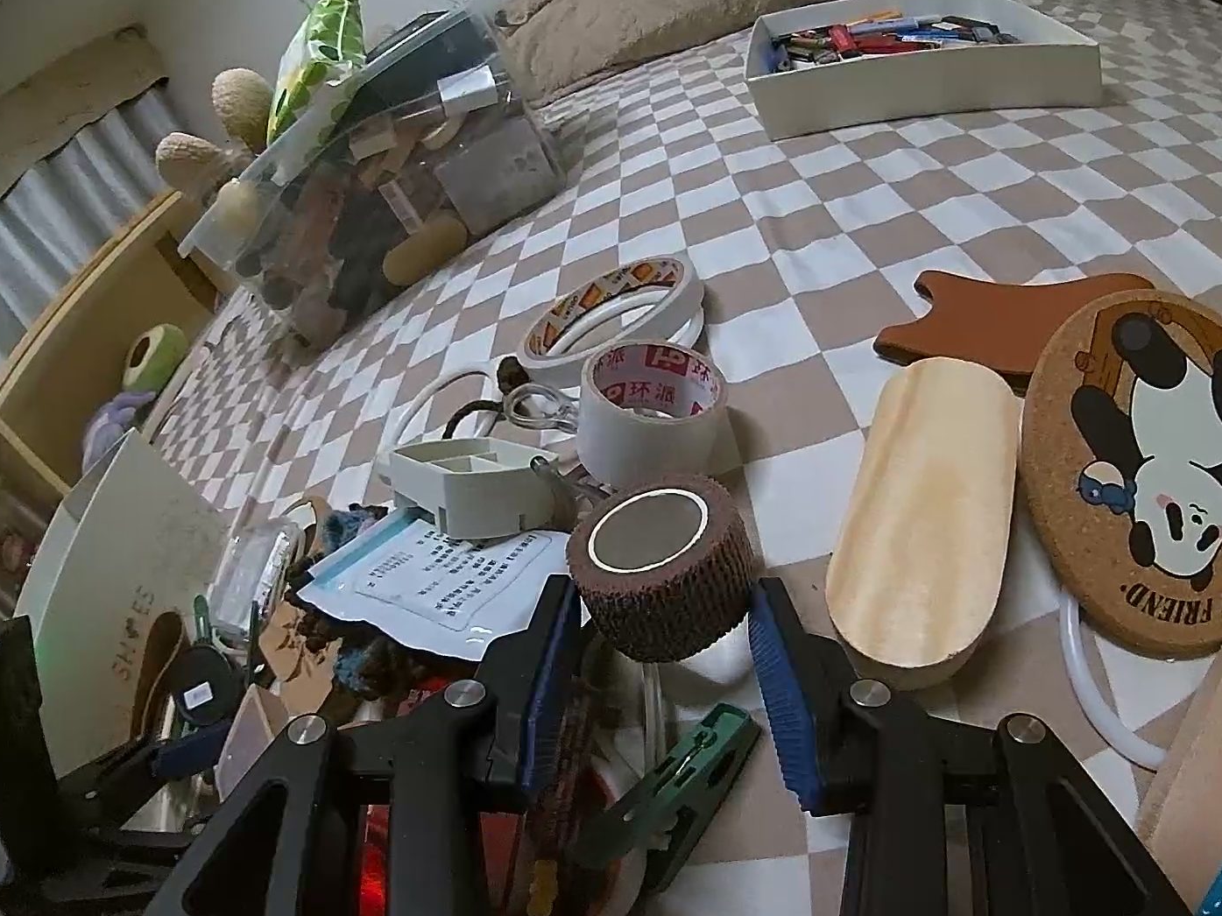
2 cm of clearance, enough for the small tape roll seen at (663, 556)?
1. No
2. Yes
1
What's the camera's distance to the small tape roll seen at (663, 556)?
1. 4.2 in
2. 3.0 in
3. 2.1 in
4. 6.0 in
1
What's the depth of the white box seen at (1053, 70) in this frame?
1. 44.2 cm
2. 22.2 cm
2
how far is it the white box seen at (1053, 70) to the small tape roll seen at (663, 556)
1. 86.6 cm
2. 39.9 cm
2
